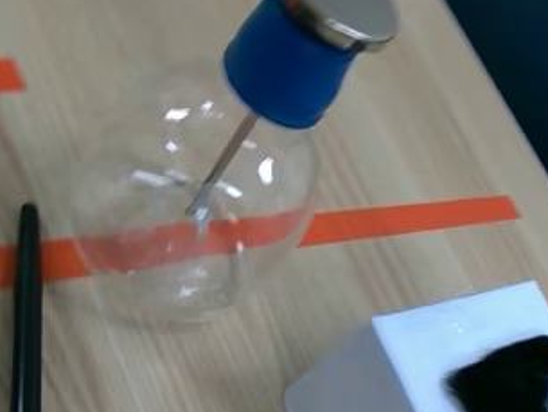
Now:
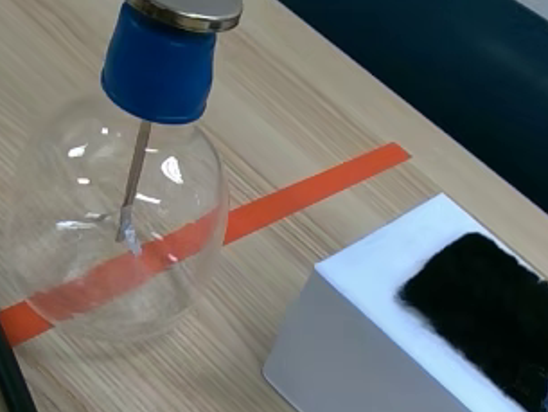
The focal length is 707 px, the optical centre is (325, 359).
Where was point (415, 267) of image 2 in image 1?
[476, 355]
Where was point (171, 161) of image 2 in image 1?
[266, 159]
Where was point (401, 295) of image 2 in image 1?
[449, 381]
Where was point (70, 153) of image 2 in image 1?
[170, 114]
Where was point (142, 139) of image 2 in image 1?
[244, 128]
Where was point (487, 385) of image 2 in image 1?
out of view
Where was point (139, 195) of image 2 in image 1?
[222, 182]
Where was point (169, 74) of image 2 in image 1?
[294, 75]
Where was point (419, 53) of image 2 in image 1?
out of view
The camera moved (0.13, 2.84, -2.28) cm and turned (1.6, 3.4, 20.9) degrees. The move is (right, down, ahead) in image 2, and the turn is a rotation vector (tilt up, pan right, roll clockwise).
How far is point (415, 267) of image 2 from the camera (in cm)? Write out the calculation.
In image 1: (476, 355)
Lens distortion: small
Without the rotation = (476, 355) rotated by (-1.6, -3.4, -20.9) degrees = (426, 329)
Disparity in y = 329 - 267 = 62 px
Pixels from centre = 329 - 359 = -30 px
Depth = (focal length * move down - pixels from centre * move ahead) / disparity = (707 * 2.84 - (-30) * (-2.28)) / 62 = (2007.88 - 68.4) / 62 = 1939.48 / 62 = 31.3 cm
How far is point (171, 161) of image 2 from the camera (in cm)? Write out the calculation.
In image 1: (266, 159)
Lens distortion: small
Without the rotation = (266, 159) rotated by (-1.6, -3.4, -20.9) degrees = (161, 220)
Disparity in y = 220 - 161 = 59 px
Pixels from centre = 220 - 359 = -139 px
Depth = (focal length * move down - pixels from centre * move ahead) / disparity = (707 * 2.84 - (-139) * (-2.28)) / 59 = (2007.88 - 316.92) / 59 = 1690.96 / 59 = 28.7 cm
